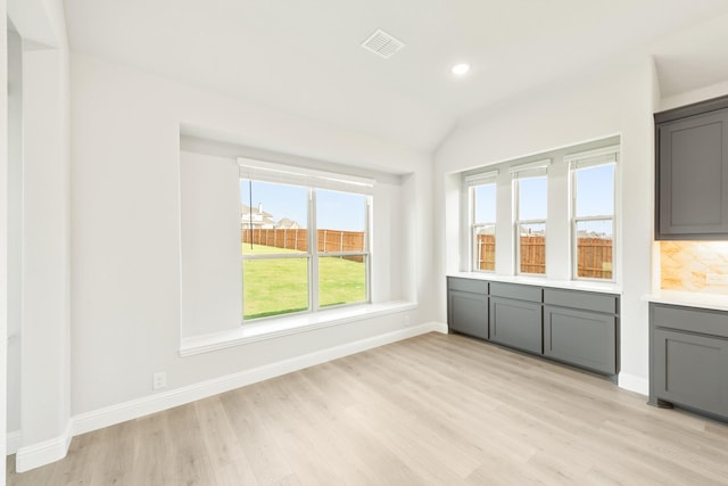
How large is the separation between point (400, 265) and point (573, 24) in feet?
10.9

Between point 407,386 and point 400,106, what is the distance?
121 inches

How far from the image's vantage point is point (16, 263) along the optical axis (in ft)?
6.53

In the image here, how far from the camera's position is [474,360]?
3514mm

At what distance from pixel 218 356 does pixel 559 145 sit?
4063 mm

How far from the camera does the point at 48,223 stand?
192 centimetres

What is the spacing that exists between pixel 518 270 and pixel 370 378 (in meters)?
2.51

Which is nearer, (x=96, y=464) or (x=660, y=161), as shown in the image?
(x=96, y=464)

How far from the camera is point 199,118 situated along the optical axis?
2701 millimetres

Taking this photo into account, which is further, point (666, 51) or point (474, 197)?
point (474, 197)

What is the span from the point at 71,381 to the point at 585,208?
5044 mm

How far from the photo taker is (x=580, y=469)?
1.82 m

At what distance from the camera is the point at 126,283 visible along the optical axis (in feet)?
7.79

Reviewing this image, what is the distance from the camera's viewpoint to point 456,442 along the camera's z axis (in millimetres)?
2088

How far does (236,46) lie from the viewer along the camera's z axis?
249cm

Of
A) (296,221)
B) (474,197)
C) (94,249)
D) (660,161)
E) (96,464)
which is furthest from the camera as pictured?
(474,197)

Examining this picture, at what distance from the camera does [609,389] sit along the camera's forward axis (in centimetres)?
278

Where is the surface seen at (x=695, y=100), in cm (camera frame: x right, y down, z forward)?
(306, -131, 281)

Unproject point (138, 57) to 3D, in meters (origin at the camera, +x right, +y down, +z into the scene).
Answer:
(-1.75, -1.44, 2.36)

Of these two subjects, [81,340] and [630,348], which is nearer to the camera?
[81,340]

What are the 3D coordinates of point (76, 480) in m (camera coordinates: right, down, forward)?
(-1.67, 1.38, 1.77)

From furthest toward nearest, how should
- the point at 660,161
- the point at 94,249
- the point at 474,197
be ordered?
1. the point at 474,197
2. the point at 660,161
3. the point at 94,249

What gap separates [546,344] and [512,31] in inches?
122
